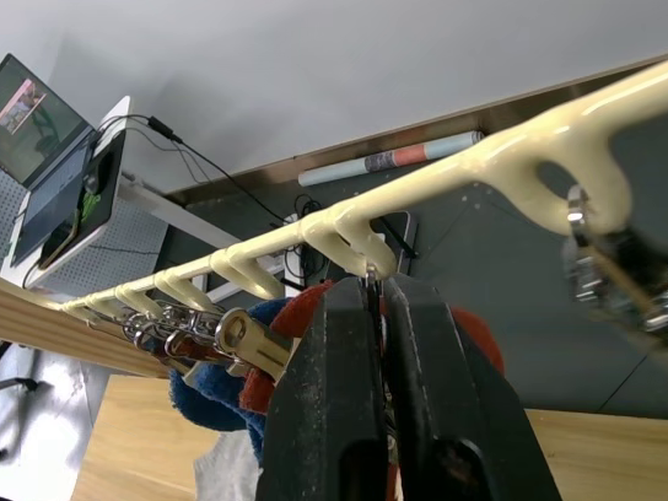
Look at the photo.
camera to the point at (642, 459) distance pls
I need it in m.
~0.251 m
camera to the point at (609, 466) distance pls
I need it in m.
~0.259 m
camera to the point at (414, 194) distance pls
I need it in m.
~0.091 m
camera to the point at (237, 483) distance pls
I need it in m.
~0.418 m
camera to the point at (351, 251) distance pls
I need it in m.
~0.107 m
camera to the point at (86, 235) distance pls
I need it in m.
~0.969 m
